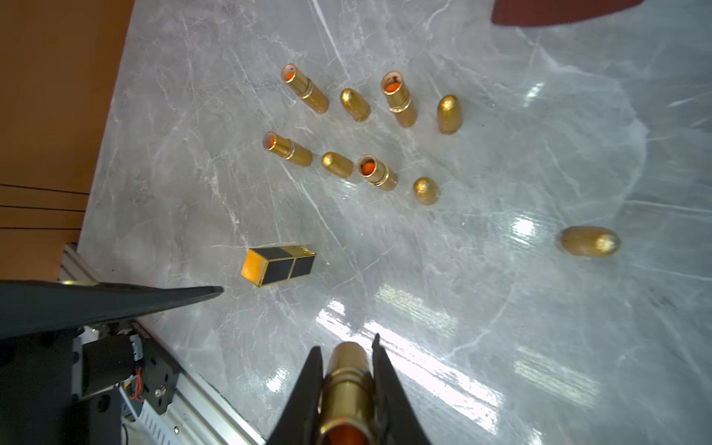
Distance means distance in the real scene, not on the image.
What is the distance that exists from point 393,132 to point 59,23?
1.963 ft

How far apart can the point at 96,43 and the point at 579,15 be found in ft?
2.316

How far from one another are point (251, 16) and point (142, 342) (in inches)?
18.04

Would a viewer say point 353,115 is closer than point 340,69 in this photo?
Yes

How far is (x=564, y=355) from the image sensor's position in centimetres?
17.7

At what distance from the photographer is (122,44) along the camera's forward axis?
1.579 feet

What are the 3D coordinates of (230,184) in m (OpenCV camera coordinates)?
(-0.154, -0.040, 0.326)

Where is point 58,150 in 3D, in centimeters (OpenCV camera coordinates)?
(-53.7, -11.6, 46.2)

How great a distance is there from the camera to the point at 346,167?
24.4 cm

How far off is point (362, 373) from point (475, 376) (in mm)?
169

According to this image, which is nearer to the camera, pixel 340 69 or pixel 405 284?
pixel 405 284

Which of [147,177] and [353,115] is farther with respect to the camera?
[147,177]

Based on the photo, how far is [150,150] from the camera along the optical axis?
0.408 metres

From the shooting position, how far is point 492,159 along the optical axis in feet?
0.667

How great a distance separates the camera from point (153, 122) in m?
0.409

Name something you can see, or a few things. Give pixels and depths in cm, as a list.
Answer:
- lipstick (347, 388): 7.3 cm

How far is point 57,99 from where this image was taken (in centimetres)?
44.0

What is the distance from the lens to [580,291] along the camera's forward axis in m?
0.176
